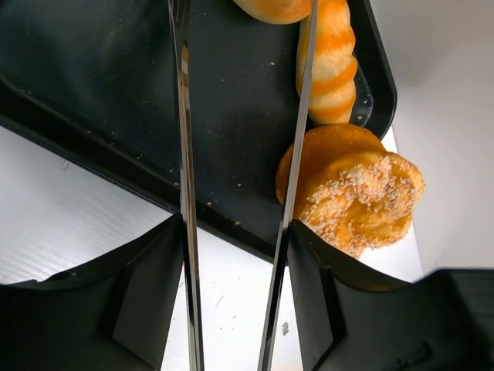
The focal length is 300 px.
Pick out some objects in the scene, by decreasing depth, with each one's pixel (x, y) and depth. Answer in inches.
- braided bread roll: [333, 93], 10.1 in
- round bread bun: [356, 195], 9.0 in
- black baking tray: [88, 82], 6.8 in

